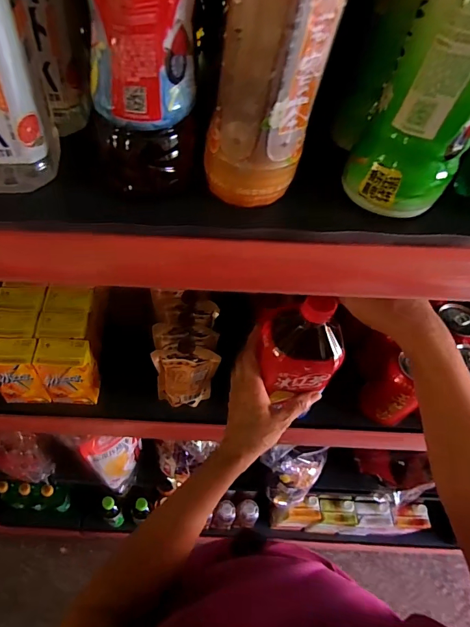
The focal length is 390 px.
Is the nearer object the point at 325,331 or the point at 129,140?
the point at 129,140

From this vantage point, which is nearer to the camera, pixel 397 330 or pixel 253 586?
pixel 253 586

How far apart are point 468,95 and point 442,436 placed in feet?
0.937

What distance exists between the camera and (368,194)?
0.290 m

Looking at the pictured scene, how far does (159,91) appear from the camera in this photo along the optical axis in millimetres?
226

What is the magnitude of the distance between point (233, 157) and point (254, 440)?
1.020ft

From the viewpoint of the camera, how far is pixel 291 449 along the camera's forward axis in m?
0.745

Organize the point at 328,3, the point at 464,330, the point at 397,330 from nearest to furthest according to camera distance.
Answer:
1. the point at 328,3
2. the point at 397,330
3. the point at 464,330

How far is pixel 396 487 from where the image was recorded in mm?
863

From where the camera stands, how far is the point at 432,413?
1.297 feet

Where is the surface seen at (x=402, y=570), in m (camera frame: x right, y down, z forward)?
(0.541, 0.865, 1.336)

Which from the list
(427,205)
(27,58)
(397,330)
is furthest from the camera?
(397,330)

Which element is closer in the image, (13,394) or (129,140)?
(129,140)

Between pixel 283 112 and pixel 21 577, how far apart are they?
168.3cm

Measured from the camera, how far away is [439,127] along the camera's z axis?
0.831 feet

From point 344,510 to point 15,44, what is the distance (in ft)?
3.998

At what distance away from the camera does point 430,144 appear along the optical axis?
10.42 inches

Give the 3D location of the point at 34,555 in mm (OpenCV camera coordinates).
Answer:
(-746, 902, 1271)

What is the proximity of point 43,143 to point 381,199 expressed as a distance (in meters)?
0.229

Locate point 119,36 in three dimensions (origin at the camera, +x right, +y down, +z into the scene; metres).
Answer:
(-0.061, -0.139, 0.206)

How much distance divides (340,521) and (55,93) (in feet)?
3.892

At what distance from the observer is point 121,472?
777mm

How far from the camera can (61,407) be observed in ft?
2.123
